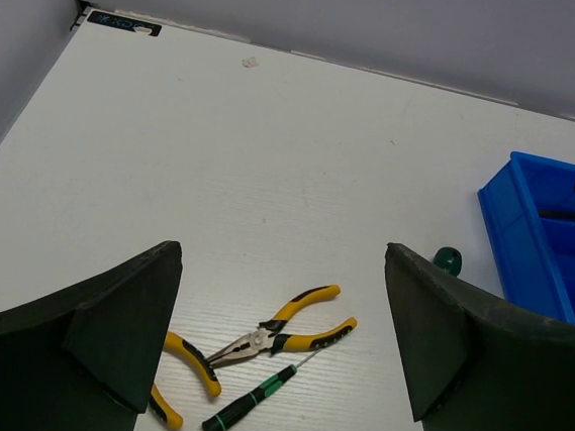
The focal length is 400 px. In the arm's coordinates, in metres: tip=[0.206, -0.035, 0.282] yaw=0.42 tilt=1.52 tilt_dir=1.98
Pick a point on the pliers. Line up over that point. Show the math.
Pliers: pixel (266, 338)
Where the gripper would land: (215, 392)
Gap right in the image ≈ 0.043 m
Gap up in the image ≈ 0.054 m
Image right, in the arm's axes = (cos(yaw), sin(yaw)) = (cos(0.42), sin(0.42)) = (0.913, 0.408)
Image up, in the arm's axes = (-sin(yaw), cos(yaw)) = (-0.408, 0.913)
Move = gap right · image right + gap up · image up = 0.043 · (0.913, 0.408) + 0.054 · (-0.408, 0.913) = (0.017, 0.067) m
New position = tip + move = (0.206, -0.035) + (0.017, 0.067) = (0.223, 0.032) m
Distance to move = √(0.017² + 0.067²) = 0.069 m
Lined up before moving (within 0.02 m)? 0.069 ≥ 0.02, so no
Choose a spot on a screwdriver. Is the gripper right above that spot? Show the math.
Screwdriver: pixel (232, 414)
Where the gripper would land: (215, 392)
Gap right in the image ≈ 0.017 m
Gap up in the image ≈ -0.015 m
Image right, in the arm's axes = (cos(yaw), sin(yaw)) = (cos(0.42), sin(0.42)) = (0.913, 0.408)
Image up, in the arm's axes = (-sin(yaw), cos(yaw)) = (-0.408, 0.913)
Move = gap right · image right + gap up · image up = 0.017 · (0.913, 0.408) + (-0.015) · (-0.408, 0.913) = (0.022, -0.007) m
New position = tip + move = (0.206, -0.035) + (0.022, -0.007) = (0.228, -0.042) m
Distance to move = √(0.022² + (-0.007)²) = 0.023 m
Lined up (within 0.02 m)? 0.023 ≥ 0.02, so no
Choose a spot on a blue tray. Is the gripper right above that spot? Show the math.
Blue tray: pixel (549, 248)
Where the gripper would land: (215, 392)
Gap right in the image ≈ 0.346 m
Gap up in the image ≈ 0.155 m
Image right, in the arm's axes = (cos(yaw), sin(yaw)) = (cos(0.42), sin(0.42)) = (0.913, 0.408)
Image up, in the arm's axes = (-sin(yaw), cos(yaw)) = (-0.408, 0.913)
Move = gap right · image right + gap up · image up = 0.346 · (0.913, 0.408) + 0.155 · (-0.408, 0.913) = (0.253, 0.283) m
New position = tip + move = (0.206, -0.035) + (0.253, 0.283) = (0.459, 0.248) m
Distance to move = √(0.253² + 0.283²) = 0.380 m
Lined up (within 0.02 m)? 0.380 ≥ 0.02, so no
